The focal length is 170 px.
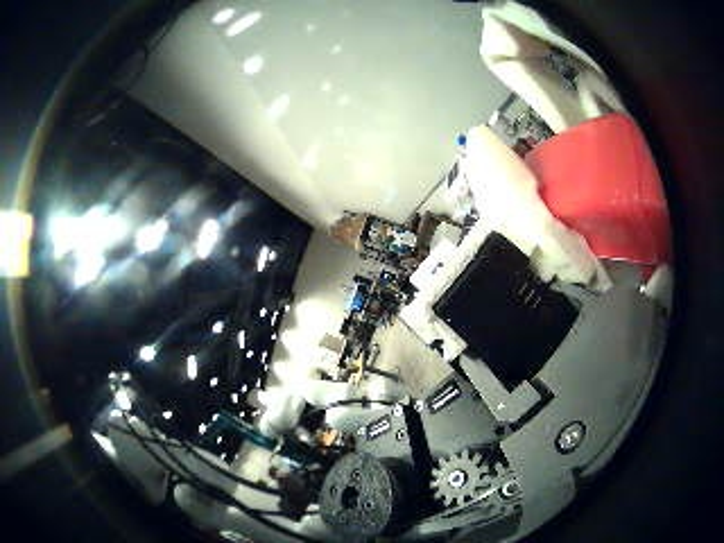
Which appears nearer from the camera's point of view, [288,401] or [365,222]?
[288,401]

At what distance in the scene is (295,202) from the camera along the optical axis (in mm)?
3528

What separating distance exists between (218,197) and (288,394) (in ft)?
11.95

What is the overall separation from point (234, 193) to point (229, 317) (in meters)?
3.05

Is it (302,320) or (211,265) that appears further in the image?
(302,320)

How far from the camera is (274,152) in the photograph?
1.61 meters

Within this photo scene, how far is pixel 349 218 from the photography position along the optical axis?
256.0 cm

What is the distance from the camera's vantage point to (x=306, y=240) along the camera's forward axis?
6.80 m

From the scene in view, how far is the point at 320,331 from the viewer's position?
20.343 ft

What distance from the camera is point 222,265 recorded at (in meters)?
3.12

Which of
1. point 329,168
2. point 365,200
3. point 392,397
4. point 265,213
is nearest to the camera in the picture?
point 392,397

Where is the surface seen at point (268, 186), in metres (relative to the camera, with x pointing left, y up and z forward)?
(1.875, 1.673, 2.993)

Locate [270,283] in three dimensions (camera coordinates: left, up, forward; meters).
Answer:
(2.925, -0.478, 5.143)

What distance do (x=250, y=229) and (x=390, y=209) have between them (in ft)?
11.30

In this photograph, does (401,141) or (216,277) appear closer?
(401,141)

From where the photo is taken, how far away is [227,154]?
1862mm

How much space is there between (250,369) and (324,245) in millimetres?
5586

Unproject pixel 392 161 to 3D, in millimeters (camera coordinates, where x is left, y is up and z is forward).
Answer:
(-235, 798, 1131)

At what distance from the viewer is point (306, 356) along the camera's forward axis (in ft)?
19.73

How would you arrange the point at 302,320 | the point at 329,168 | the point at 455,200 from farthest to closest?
the point at 302,320 > the point at 329,168 > the point at 455,200

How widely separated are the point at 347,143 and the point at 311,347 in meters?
6.61

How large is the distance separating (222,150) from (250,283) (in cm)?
342.3

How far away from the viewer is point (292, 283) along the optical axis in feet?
22.02
